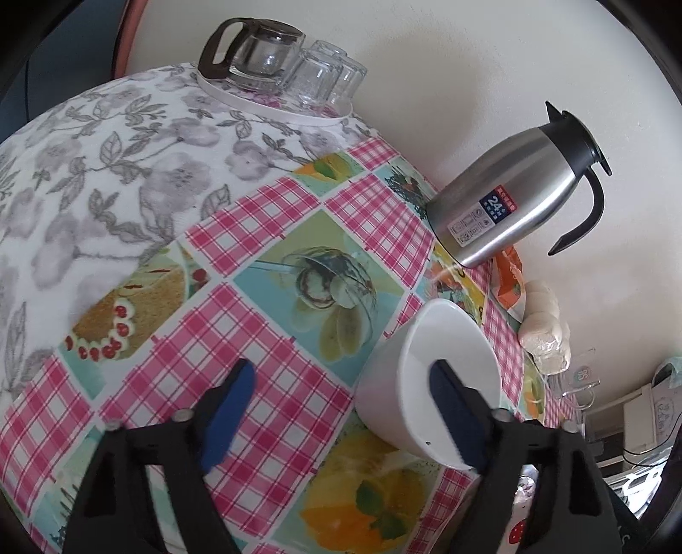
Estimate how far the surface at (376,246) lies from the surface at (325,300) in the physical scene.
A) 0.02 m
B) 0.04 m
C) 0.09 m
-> C)
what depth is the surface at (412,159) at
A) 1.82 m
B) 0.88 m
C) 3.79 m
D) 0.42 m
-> D)
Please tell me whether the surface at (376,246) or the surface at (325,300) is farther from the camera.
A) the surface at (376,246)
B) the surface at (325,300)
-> A)
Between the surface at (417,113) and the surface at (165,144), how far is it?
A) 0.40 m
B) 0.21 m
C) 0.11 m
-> A)
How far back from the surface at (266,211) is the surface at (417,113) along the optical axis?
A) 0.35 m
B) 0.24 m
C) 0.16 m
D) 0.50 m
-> C)
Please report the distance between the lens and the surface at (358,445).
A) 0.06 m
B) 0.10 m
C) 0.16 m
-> C)
